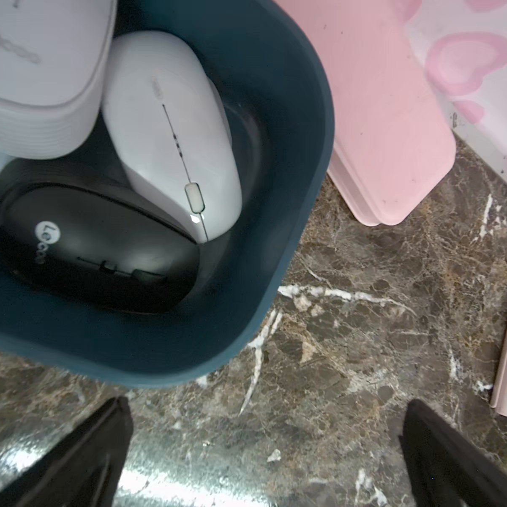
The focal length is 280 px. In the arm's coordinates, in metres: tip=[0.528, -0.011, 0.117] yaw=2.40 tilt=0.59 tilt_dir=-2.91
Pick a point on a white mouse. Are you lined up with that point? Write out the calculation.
White mouse: at (162, 106)
Where the gripper would land: (211, 334)
Error right in the image: about -0.031 m
Error up in the image: about 0.122 m
Image right, in the arm's axes = (cos(yaw), sin(yaw)) = (cos(2.40), sin(2.40)) = (-0.737, 0.675)
Image up, in the arm's axes = (-sin(yaw), cos(yaw)) = (-0.675, -0.737)
Move = error right * image right + error up * image up = -0.031 * (-0.737, 0.675) + 0.122 * (-0.675, -0.737) = (-0.060, -0.111) m
Target = tip + move = (0.528, -0.011) + (-0.060, -0.111) = (0.468, -0.122) m
Distance to move = sqrt((-0.060)^2 + (-0.111)^2) = 0.126 m
Lined up (within 0.02 m)? 0.126 >= 0.02, so no
